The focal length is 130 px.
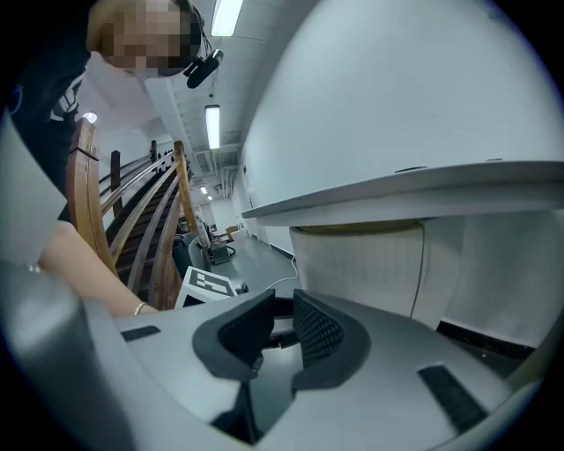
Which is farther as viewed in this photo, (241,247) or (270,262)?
(241,247)

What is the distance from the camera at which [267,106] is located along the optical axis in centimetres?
127.0

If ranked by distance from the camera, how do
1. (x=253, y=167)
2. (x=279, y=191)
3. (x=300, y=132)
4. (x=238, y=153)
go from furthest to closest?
(x=238, y=153)
(x=253, y=167)
(x=279, y=191)
(x=300, y=132)

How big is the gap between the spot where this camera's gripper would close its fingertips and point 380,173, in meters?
0.711

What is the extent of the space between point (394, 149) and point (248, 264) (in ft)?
7.209

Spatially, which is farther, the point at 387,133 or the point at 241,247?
the point at 241,247

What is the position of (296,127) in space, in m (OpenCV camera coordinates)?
(0.113, -0.826, 0.987)

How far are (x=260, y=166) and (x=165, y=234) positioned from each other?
160.7 cm

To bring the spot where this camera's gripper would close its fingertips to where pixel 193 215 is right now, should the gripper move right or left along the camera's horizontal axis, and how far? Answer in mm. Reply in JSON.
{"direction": "left", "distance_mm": 1521}

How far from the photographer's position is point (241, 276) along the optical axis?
1742mm

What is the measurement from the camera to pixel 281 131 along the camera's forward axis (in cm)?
120.1

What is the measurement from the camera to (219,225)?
4.972 m

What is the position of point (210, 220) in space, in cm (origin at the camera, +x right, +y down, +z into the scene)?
(-294.7, -13.0, 496.7)

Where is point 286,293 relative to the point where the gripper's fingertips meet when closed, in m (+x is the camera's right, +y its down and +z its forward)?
(0.041, 0.627, 1.098)

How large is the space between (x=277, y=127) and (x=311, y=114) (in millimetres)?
578

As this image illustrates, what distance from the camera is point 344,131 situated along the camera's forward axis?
0.635 m

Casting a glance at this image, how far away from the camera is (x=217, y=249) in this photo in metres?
2.254

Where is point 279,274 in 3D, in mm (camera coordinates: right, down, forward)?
(-44, 635, 1606)

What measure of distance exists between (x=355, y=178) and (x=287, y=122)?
864mm

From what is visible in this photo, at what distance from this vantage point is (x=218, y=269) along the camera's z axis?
210.6cm

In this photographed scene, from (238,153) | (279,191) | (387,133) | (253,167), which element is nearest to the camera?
(387,133)

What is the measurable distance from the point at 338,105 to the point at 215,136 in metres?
2.250

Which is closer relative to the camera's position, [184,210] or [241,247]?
[184,210]

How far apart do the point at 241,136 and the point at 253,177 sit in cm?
109.4

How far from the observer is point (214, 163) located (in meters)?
3.179

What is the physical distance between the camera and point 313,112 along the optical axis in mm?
774

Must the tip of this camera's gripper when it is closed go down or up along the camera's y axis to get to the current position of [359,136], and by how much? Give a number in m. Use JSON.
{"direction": "up", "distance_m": 0.516}
